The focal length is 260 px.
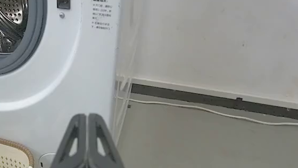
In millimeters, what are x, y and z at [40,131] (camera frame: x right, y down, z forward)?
(-233, 102, 534)

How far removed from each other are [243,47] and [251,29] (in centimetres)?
6.2

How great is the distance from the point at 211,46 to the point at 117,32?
62.8cm

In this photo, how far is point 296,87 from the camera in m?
1.035

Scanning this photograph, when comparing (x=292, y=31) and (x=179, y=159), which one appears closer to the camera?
(x=179, y=159)

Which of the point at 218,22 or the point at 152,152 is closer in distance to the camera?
the point at 152,152

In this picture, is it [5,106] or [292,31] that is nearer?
[5,106]

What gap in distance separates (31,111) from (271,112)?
885 millimetres

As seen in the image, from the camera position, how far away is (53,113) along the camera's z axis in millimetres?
506

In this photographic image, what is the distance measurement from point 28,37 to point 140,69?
0.623 m

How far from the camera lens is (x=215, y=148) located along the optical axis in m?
0.897

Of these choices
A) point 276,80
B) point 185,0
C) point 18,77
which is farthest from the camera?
point 276,80

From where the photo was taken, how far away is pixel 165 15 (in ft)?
3.102

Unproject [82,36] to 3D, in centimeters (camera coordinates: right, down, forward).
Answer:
(-10.7, -7.8, 42.1)

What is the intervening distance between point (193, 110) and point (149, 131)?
0.226 meters

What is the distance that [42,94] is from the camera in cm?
49.4

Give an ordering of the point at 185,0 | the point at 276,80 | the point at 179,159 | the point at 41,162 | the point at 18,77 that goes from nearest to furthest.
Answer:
the point at 18,77, the point at 41,162, the point at 179,159, the point at 185,0, the point at 276,80

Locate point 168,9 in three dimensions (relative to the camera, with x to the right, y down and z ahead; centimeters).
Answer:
(5.9, -24.6, 93.4)

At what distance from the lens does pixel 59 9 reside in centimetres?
42.3

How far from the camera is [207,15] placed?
93.7 centimetres

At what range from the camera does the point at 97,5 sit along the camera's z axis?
397 millimetres

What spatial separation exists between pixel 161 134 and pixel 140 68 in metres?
0.271

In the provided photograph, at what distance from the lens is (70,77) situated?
0.460 meters
